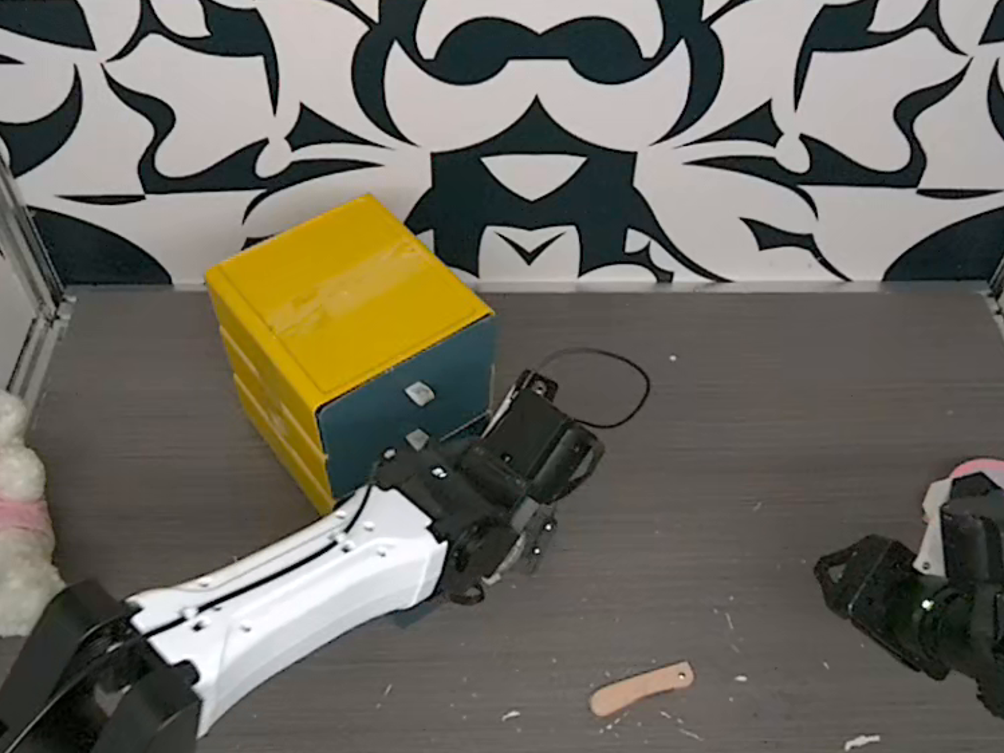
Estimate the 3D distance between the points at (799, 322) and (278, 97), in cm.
66.0
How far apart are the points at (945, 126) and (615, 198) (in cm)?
36.3
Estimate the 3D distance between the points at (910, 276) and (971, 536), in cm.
69.4
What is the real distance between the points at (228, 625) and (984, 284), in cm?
111.2
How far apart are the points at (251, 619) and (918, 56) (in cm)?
89.8
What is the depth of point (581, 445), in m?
0.69
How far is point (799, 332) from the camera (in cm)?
122.8
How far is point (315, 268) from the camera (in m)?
0.94
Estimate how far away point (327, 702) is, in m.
0.90
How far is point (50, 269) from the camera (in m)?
1.23
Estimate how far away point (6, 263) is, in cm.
118.6
